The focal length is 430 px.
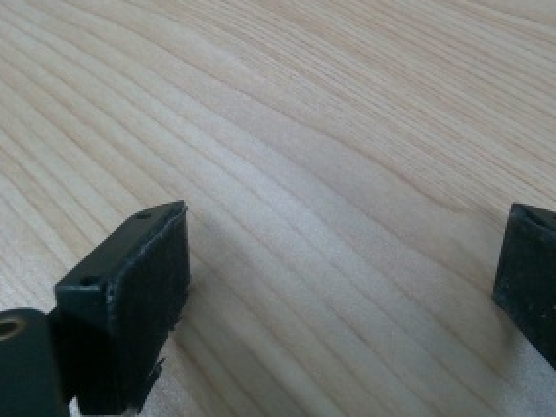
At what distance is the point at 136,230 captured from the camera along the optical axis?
0.078 m

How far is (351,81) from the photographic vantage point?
5.33 inches

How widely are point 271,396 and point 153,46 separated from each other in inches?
4.63

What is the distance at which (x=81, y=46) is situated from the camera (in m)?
0.149

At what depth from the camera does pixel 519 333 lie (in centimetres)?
9.6

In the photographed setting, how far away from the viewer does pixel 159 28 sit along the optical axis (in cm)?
15.1

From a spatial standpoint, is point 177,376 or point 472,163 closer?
point 177,376

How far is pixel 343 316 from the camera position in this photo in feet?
0.331

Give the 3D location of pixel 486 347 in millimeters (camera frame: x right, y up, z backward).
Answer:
(48, -32, -95)

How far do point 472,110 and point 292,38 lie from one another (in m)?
0.064

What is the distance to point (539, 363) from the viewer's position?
93 mm

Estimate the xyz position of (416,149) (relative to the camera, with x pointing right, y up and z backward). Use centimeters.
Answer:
(4.0, 1.7, -12.2)

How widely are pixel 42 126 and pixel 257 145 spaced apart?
0.218 feet

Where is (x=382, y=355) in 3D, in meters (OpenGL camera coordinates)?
(0.024, -0.034, -0.096)

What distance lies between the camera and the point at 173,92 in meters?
0.137

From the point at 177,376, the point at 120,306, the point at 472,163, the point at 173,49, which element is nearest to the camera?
the point at 120,306

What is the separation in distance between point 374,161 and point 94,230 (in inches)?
3.10

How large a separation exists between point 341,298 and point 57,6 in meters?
0.146

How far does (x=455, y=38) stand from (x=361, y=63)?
0.035m

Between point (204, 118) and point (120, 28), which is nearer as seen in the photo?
point (204, 118)

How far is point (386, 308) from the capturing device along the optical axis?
3.98 inches

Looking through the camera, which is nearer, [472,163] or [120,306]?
[120,306]

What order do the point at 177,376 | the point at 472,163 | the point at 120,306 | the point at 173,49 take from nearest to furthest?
the point at 120,306
the point at 177,376
the point at 472,163
the point at 173,49
